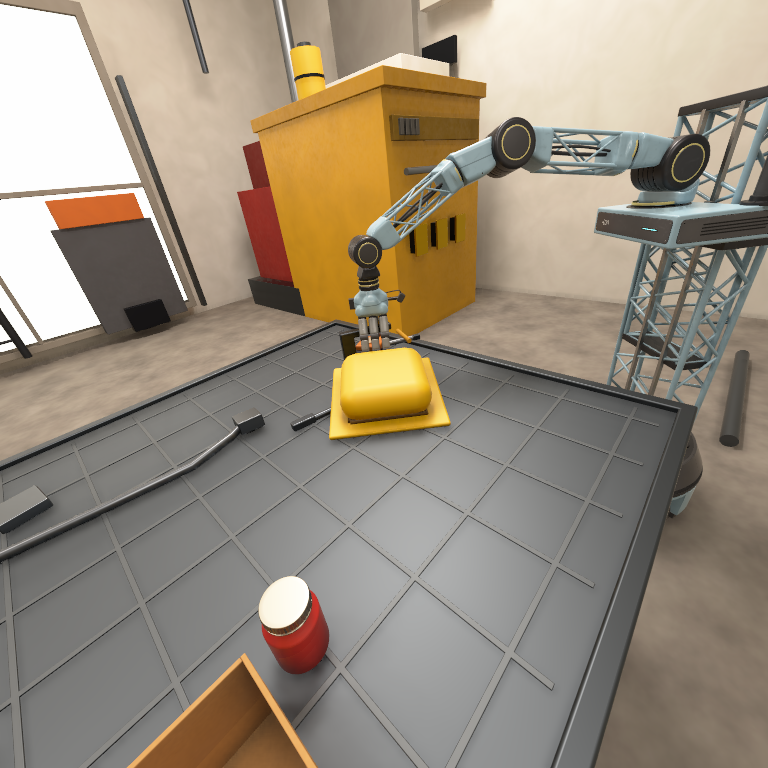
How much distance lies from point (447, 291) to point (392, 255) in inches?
35.16

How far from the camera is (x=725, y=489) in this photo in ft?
4.90

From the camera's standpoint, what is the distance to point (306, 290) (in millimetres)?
3955

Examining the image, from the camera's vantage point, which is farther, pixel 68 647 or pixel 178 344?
pixel 178 344

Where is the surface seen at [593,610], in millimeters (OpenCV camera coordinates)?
(266, 287, 439)

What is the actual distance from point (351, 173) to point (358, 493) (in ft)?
9.43

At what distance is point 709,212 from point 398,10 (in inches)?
170.32

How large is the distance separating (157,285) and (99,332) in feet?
2.72

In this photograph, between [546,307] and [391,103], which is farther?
[546,307]

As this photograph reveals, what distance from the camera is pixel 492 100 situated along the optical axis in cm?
346.3

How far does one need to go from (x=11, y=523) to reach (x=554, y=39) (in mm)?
4503

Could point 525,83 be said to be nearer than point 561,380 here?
No

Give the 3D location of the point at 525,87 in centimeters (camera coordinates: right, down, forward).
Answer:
(132.2, -277.0, 323.8)

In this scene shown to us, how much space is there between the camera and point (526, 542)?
1.734ft

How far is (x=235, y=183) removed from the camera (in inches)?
188.62

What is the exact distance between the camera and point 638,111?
2807 mm

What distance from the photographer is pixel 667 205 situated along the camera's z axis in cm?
100.4

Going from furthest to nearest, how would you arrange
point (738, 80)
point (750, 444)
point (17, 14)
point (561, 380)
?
1. point (17, 14)
2. point (738, 80)
3. point (750, 444)
4. point (561, 380)

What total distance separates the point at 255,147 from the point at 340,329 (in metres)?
3.75

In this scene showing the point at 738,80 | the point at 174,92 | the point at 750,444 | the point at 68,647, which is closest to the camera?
the point at 68,647

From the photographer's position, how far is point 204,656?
1.443ft

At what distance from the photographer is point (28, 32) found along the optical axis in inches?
121.12

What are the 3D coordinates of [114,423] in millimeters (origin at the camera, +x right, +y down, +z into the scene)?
(-751, 110, 966)
